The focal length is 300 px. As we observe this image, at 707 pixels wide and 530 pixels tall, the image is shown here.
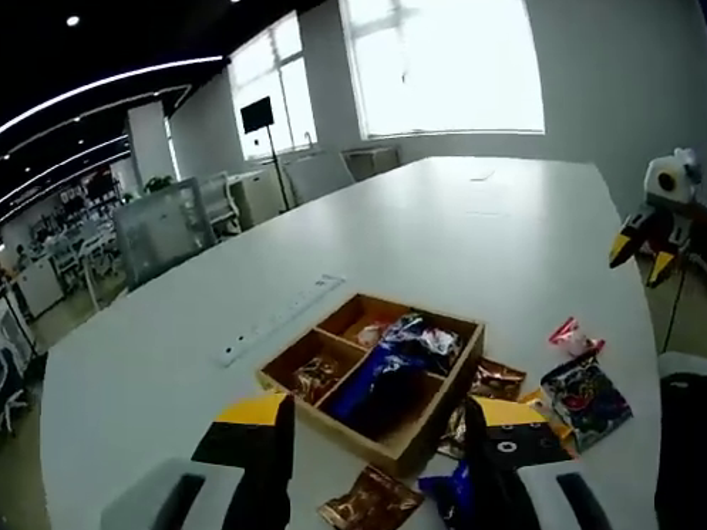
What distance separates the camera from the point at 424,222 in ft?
2.63

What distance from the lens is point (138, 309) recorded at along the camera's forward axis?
0.64 meters

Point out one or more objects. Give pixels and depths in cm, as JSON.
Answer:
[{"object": "small pink pack", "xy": [569, 333], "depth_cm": 30.2}, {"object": "blue pack", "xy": [450, 492], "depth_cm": 17.2}, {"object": "brown pack", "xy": [370, 506], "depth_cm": 19.6}, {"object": "white power strip", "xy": [280, 320], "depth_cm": 50.3}, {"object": "wooden divided tray", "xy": [329, 424], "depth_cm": 25.5}, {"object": "white table", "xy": [474, 220], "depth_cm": 75.1}]

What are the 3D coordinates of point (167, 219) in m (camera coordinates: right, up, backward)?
(-0.783, 0.184, -1.064)

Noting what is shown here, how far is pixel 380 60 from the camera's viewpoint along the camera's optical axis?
2.31 meters

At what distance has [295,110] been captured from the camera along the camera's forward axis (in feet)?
10.43

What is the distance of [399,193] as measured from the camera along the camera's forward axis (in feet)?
3.72

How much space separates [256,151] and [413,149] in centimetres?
229.5

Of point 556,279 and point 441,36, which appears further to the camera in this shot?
point 441,36

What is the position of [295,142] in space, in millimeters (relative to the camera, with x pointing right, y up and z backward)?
(-730, 1485, -3391)

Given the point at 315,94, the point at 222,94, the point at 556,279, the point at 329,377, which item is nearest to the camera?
the point at 329,377

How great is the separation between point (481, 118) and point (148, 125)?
504.3 centimetres

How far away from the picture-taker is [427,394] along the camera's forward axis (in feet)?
0.94

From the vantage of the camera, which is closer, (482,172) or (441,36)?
(482,172)

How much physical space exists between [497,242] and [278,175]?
3116 mm

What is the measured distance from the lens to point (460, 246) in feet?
2.07

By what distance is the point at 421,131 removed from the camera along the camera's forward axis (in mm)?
2418

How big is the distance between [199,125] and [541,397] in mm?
5744
